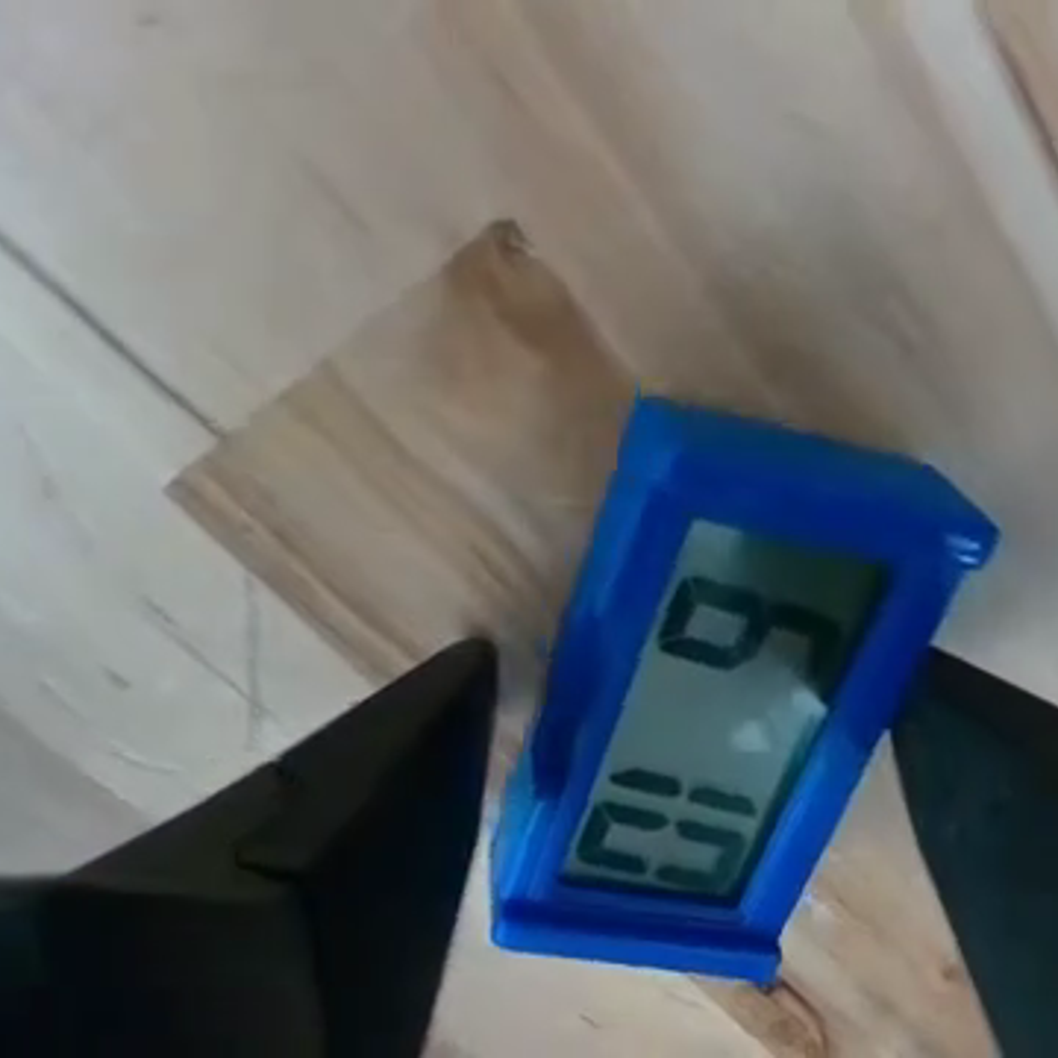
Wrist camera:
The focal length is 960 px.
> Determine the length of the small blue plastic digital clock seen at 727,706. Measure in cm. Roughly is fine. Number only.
6
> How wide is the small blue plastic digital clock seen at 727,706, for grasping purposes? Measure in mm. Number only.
32
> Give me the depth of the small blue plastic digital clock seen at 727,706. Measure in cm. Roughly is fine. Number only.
9
